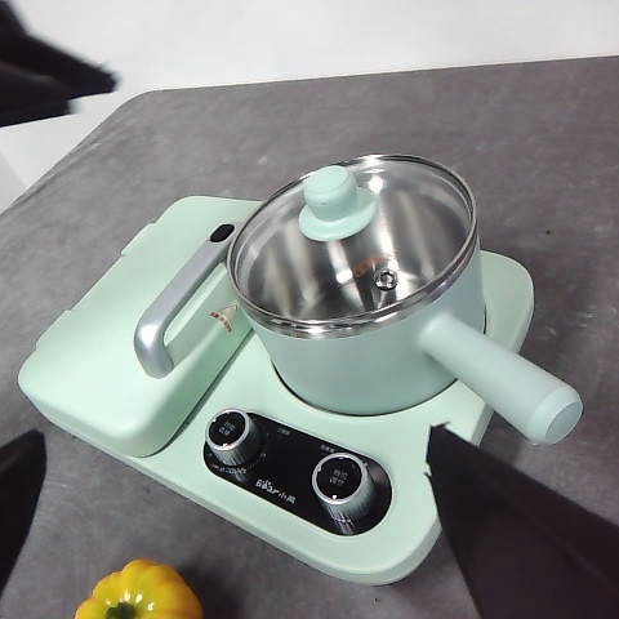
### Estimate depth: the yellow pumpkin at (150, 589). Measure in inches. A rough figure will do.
14 in, roughly.

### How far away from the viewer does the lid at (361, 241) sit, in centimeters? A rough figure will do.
Depth: 37 cm.

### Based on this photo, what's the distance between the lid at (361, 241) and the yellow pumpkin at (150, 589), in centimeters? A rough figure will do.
Close to 25 cm.

